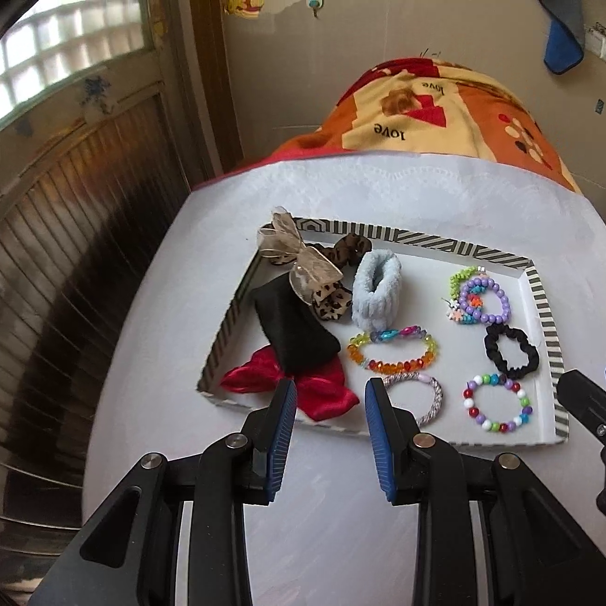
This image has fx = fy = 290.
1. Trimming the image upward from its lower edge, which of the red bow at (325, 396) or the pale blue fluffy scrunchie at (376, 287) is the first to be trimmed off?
the red bow
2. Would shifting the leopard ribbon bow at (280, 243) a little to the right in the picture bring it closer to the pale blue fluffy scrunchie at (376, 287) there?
yes
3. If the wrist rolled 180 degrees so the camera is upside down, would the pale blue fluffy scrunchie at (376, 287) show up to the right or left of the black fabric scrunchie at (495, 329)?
right
